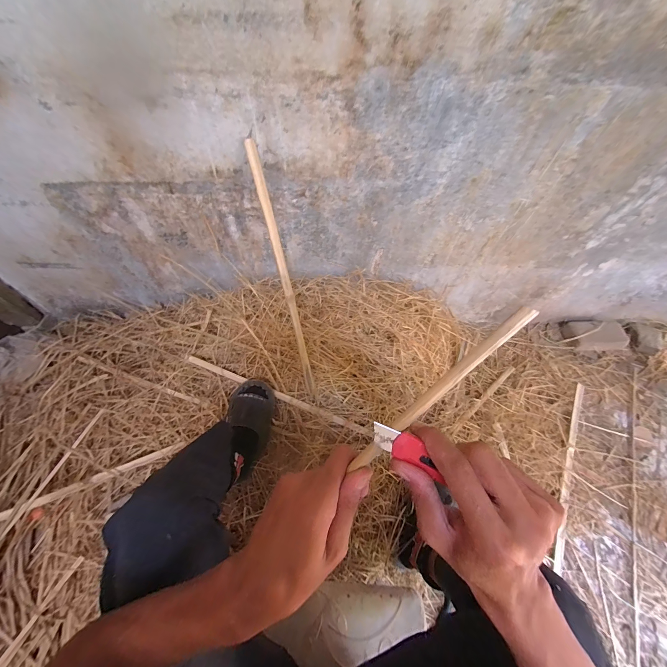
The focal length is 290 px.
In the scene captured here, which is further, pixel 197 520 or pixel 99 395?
pixel 99 395

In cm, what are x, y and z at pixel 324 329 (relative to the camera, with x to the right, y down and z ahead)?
(-2.9, -1.2, 88.3)

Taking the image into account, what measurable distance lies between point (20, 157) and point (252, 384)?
2.396 feet

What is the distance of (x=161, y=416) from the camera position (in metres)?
0.86

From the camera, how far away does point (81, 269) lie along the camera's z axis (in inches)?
35.09

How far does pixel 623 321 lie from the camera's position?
44.89 inches

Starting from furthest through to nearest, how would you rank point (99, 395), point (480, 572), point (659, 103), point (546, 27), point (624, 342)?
point (624, 342), point (99, 395), point (659, 103), point (546, 27), point (480, 572)

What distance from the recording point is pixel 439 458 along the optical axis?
8.00 inches

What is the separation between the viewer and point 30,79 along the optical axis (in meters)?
0.52

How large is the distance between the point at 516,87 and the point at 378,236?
398mm

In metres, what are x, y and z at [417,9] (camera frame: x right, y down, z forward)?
(0.131, -0.508, 0.449)

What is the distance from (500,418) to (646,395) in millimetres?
590

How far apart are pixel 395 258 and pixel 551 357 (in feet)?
2.40

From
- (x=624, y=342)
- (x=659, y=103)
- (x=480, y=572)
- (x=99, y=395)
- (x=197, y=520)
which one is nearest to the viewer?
(x=480, y=572)

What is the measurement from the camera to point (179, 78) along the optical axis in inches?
20.13

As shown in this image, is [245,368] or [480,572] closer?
[480,572]

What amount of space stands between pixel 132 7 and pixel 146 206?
0.38 meters

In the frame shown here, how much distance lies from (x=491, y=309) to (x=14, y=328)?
1723 millimetres

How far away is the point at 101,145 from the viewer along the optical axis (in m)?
0.61

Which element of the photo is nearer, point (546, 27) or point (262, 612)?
point (262, 612)

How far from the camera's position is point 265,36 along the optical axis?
47.3cm

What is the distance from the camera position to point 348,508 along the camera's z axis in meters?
0.23

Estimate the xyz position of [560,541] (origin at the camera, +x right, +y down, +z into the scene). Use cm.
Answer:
(62.0, 56.9, 78.4)
